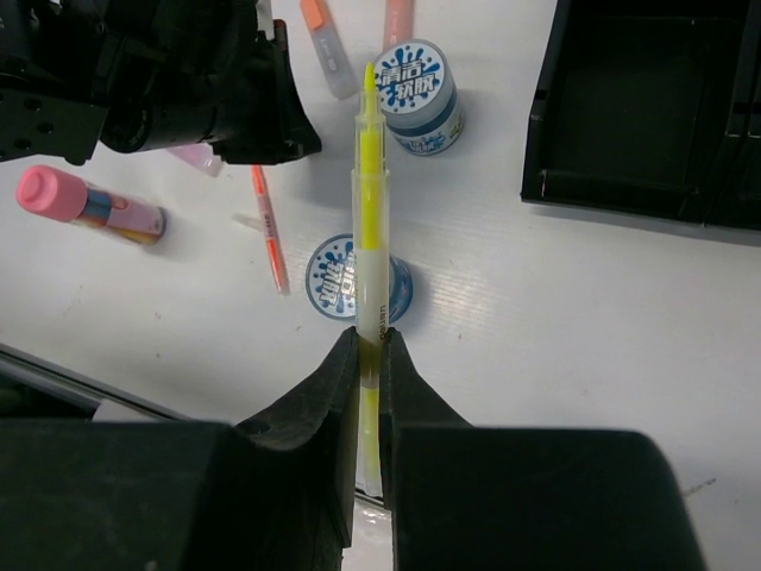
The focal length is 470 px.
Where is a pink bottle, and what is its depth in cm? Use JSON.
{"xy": [51, 193], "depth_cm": 37.5}
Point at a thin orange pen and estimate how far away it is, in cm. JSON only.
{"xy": [259, 183], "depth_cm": 45.2}
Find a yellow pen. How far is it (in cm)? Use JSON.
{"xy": [371, 175], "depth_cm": 11.9}
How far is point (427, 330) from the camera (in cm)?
38.3
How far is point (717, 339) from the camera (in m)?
0.32
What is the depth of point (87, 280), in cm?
51.2
